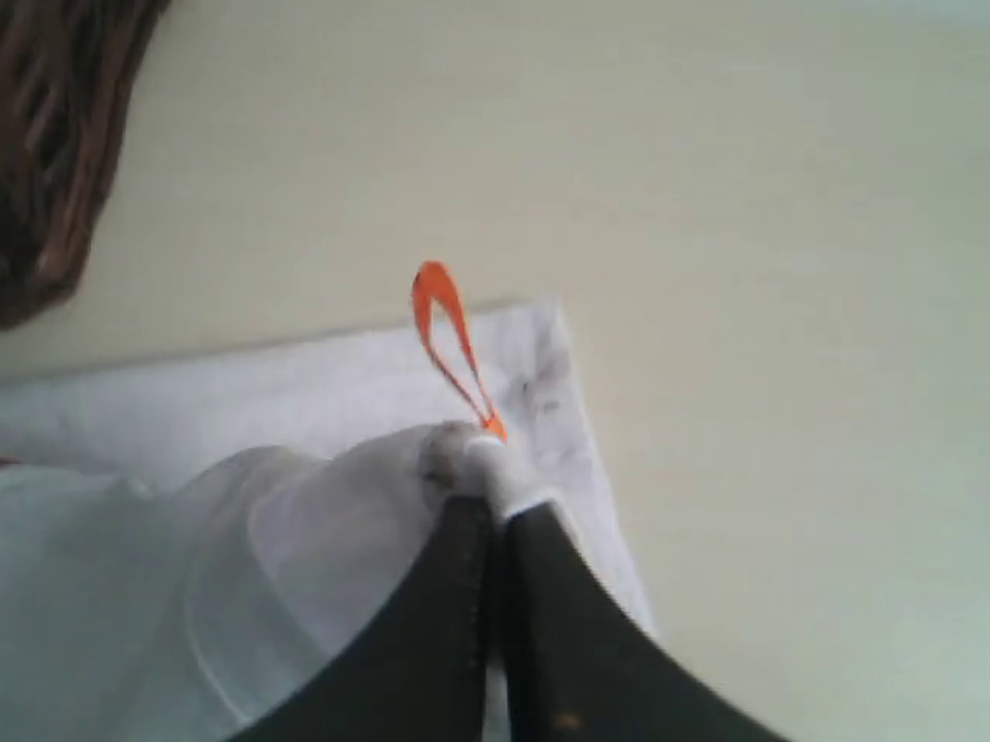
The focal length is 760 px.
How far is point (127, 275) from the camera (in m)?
0.287
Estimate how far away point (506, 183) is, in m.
0.330
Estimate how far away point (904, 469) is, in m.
0.293
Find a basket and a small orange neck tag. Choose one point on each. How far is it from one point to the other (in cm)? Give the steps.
Basket: pixel (70, 53), depth ≈ 25.4 cm
Small orange neck tag: pixel (435, 285), depth ≈ 30.2 cm
Offset across the image ≈ 13.8 cm
Depth offset = 30.2 - 25.4 = 4.8 cm
Distance = √(offset across the image² + depth offset²) = √(13.8² + 4.8²) = 14.6 cm
